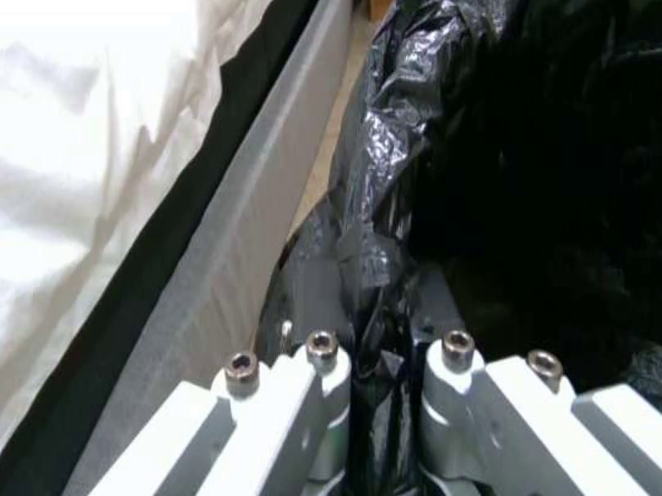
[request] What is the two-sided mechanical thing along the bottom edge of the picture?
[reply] A robot gripper
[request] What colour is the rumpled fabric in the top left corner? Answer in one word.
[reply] White
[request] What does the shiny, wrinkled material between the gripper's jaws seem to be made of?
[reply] Thin plastic
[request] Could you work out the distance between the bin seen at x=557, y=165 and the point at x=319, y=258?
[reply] 123 millimeters
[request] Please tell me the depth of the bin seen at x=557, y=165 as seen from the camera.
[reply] 179 millimeters
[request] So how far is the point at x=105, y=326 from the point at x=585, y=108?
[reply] 404 millimeters
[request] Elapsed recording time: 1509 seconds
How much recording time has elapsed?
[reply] The elapsed recording time is 1509 seconds.
